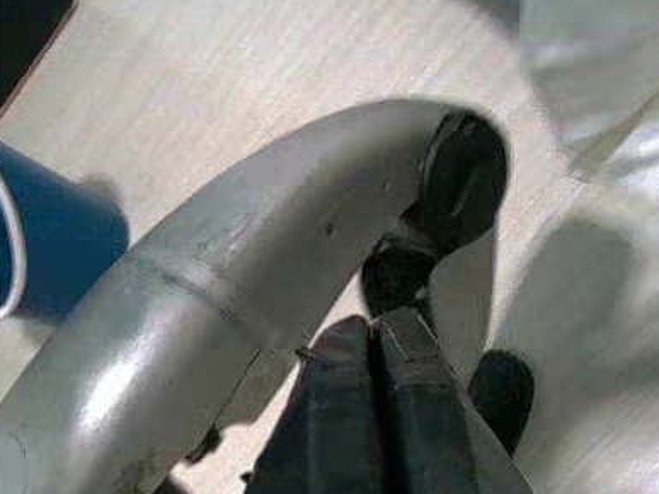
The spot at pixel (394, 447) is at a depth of 0.074 m.
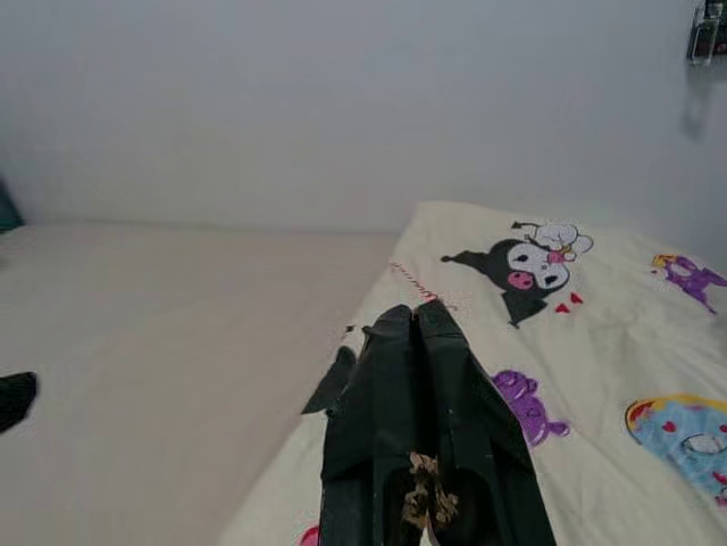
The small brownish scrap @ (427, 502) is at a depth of 0.064 m.
